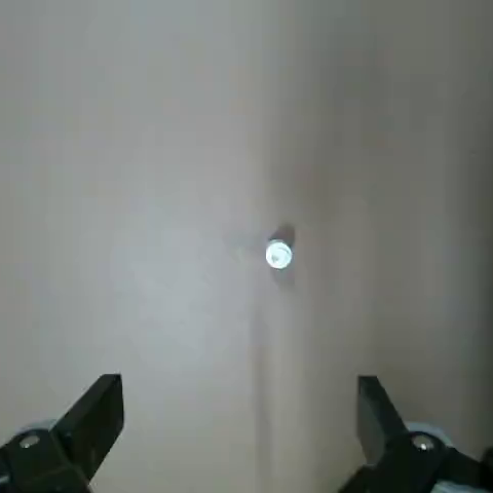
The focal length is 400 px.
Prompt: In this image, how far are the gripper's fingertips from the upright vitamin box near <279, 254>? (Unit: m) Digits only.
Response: 0.356

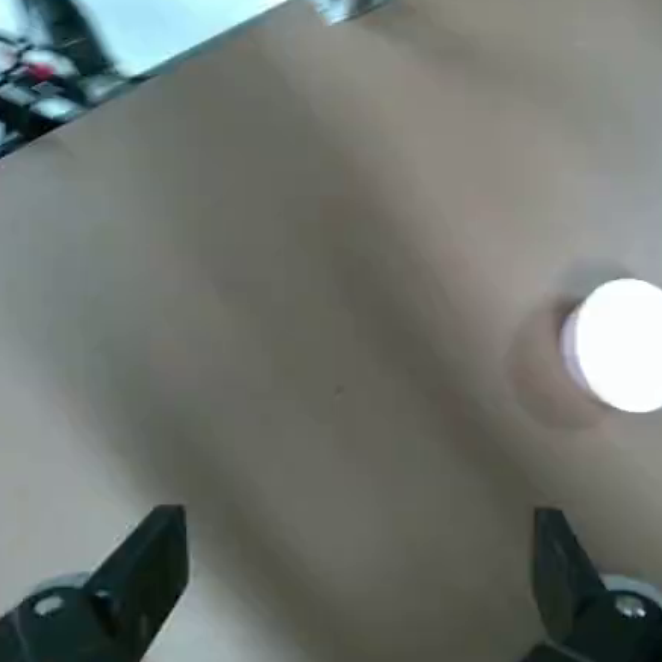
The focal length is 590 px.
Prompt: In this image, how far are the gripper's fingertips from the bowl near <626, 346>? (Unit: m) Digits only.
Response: 0.428

